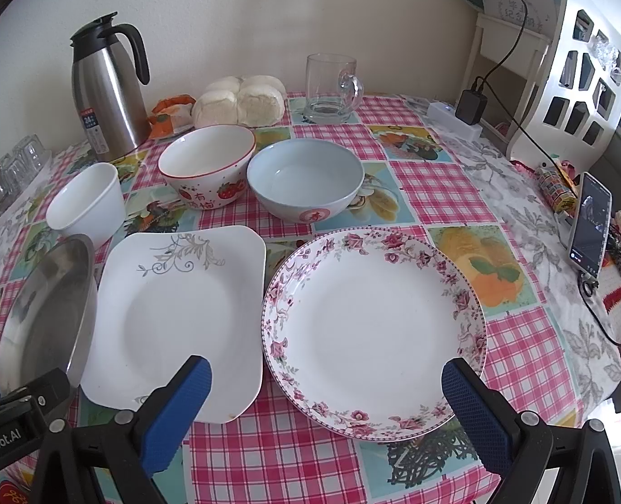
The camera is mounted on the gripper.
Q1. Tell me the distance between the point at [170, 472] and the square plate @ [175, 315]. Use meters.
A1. 0.133 meters

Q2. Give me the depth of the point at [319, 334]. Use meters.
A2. 0.213 meters

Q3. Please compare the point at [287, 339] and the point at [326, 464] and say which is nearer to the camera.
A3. the point at [326, 464]

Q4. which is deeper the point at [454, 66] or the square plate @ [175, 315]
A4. the point at [454, 66]

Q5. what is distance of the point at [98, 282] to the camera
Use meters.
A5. 0.242 meters

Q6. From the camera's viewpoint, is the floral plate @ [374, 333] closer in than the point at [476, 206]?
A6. yep

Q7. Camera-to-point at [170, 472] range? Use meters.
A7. 0.137 meters

